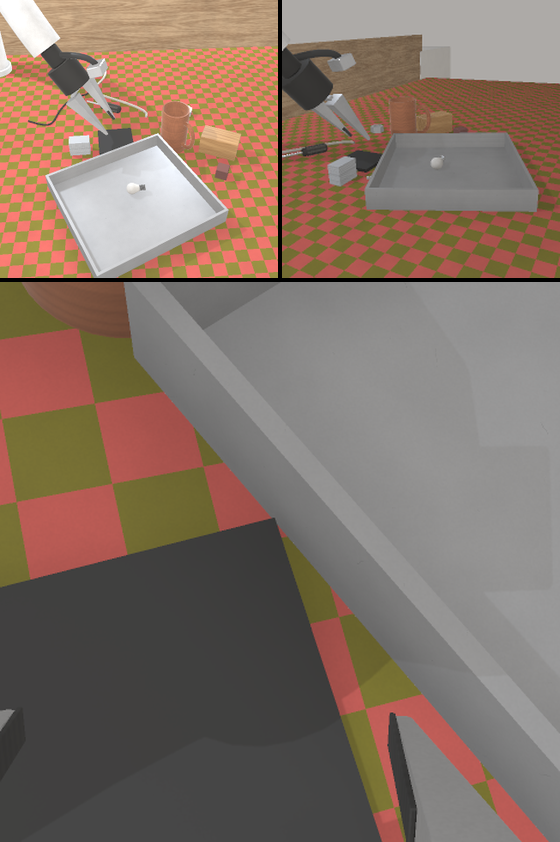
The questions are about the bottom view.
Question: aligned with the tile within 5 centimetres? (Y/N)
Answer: Y

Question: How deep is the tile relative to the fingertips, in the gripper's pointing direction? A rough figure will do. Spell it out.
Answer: five centimetres

